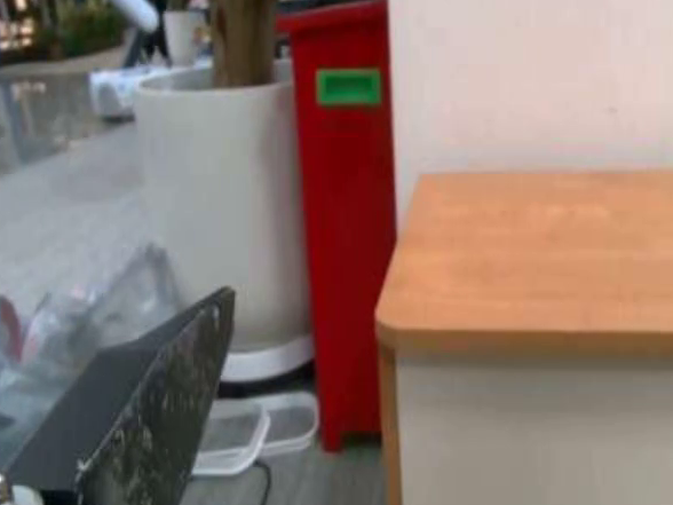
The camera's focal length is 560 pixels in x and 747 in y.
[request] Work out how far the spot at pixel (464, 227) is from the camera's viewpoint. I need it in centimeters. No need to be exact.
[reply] 52
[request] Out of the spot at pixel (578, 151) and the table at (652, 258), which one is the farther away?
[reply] spot at pixel (578, 151)
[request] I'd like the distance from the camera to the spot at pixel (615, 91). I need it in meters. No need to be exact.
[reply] 0.62
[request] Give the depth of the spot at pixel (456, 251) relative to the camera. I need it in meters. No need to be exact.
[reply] 0.47
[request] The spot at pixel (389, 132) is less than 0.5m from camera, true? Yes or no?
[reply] No
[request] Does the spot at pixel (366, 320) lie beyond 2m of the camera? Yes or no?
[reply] No
